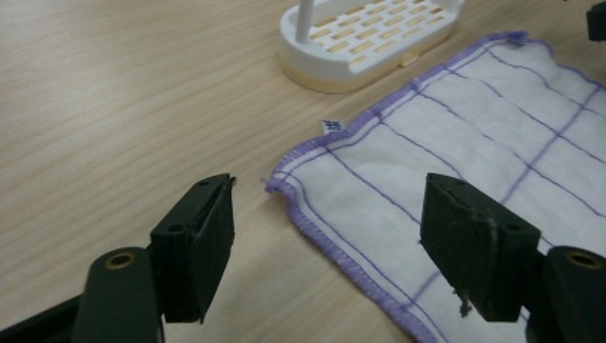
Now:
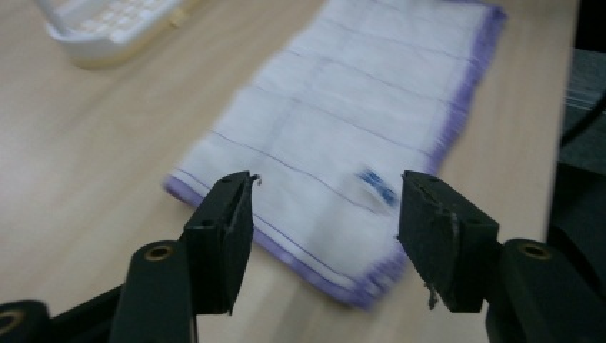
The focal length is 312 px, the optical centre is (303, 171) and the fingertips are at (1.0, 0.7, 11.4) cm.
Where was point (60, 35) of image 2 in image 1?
[296, 39]
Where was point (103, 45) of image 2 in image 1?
[338, 68]
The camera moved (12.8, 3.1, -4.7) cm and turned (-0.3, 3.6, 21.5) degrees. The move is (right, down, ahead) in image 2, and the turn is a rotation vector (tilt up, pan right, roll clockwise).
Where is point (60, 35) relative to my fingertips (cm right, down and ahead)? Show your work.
In image 1: (296, 39)
Lens distortion: small
With the camera's turn undone = (296, 39) rotated by (0.3, -3.6, -21.5) degrees = (228, 52)
Parallax in x = 228 - 60 = 168 px
Pixels from centre = 228 - 303 = -75 px
Depth = (focal length * move right - pixels from centre * move ahead) / parallax = (312 * 12.8 - (-75) * (-4.7)) / 168 = (3993.6 - 352.5) / 168 = 3641.1 / 168 = 21.7 cm
Right of the camera ≈ -17.1 cm
Down from the camera ≈ -9.7 cm
Offset = (right, down, depth) - fingertips = (-17.1, -9.7, 21.7) - (1.0, 0.7, 11.4) = (-18.1, -10.4, 10.3) cm
Between the fingers? no
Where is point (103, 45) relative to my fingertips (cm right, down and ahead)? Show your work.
In image 1: (338, 68)
Lens distortion: small
With the camera's turn undone = (338, 68) rotated by (0.3, -3.6, -21.5) degrees = (278, 64)
Parallax in x = 278 - 103 = 175 px
Pixels from centre = 278 - 303 = -25 px
Depth = (focal length * move right - pixels from centre * move ahead) / parallax = (312 * 12.8 - (-25) * (-4.7)) / 175 = (3993.6 - 117.5) / 175 = 3876.1 / 175 = 22.1 cm
Right of the camera ≈ -14.3 cm
Down from the camera ≈ -9.1 cm
Offset = (right, down, depth) - fingertips = (-14.3, -9.1, 22.1) - (1.0, 0.7, 11.4) = (-15.3, -9.8, 10.7) cm
Between the fingers? no
